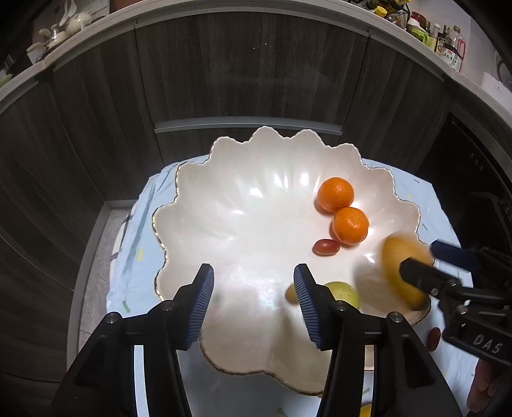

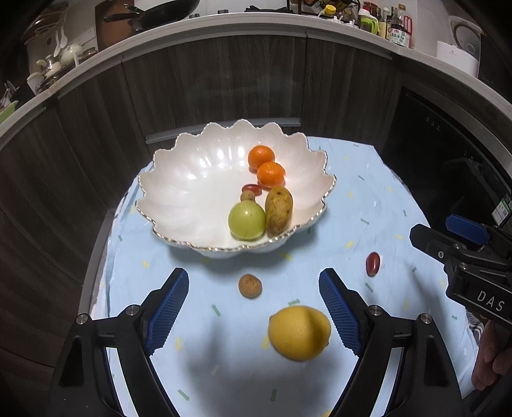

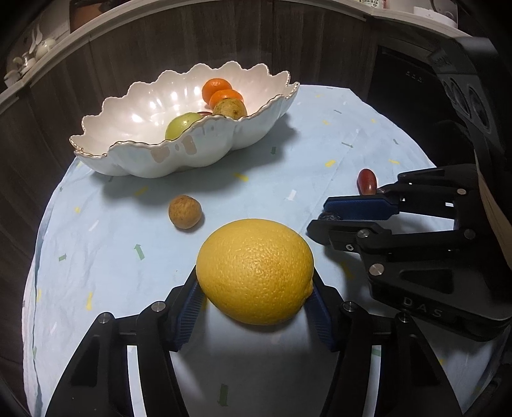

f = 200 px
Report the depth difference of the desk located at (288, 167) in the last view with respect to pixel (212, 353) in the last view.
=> About 94 millimeters.
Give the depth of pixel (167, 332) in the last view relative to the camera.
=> Somewhere near 62 millimeters.
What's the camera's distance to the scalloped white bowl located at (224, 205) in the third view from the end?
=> 223 millimeters, roughly.
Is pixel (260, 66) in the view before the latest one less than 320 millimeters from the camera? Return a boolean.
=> false
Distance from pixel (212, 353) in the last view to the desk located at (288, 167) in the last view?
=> Around 169 millimeters, point to point.
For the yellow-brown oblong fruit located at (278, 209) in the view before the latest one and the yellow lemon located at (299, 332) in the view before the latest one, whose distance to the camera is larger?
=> The yellow-brown oblong fruit is further away.
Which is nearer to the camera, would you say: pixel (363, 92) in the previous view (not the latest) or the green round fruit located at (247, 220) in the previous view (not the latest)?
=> That's the green round fruit located at (247, 220) in the previous view (not the latest).
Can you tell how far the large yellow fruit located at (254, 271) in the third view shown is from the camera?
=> That's 74 millimeters.
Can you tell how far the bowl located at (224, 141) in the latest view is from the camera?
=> About 140 millimeters.
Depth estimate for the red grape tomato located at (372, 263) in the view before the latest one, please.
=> 219 millimeters.
